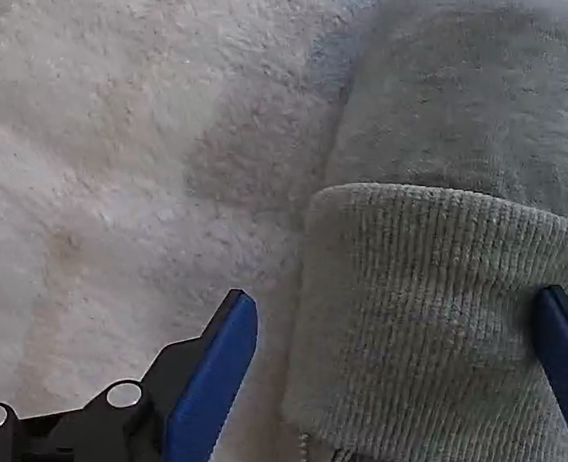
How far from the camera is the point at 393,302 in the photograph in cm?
11.7

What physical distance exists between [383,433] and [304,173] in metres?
0.104

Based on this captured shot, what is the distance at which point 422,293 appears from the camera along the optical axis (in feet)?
0.372

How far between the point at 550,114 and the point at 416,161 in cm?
3.9

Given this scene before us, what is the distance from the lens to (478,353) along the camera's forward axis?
10.9cm

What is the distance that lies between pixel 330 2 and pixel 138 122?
0.097m

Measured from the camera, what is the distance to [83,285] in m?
0.168

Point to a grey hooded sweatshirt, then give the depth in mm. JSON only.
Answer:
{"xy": [545, 153], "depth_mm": 112}

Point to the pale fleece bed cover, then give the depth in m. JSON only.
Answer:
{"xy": [17, 1], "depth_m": 0.166}

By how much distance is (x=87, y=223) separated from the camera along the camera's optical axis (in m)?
0.170

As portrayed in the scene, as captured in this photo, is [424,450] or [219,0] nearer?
[424,450]

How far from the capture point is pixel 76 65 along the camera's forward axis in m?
0.172

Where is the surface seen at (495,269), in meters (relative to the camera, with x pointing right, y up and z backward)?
(0.049, -0.010, -0.108)

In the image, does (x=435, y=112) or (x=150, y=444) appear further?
(x=435, y=112)

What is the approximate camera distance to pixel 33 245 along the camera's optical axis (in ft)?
0.541

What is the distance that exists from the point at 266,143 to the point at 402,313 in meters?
0.095

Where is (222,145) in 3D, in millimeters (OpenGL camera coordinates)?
(-24, 31, -183)

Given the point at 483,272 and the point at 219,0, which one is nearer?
the point at 483,272

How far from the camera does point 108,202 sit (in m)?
0.173
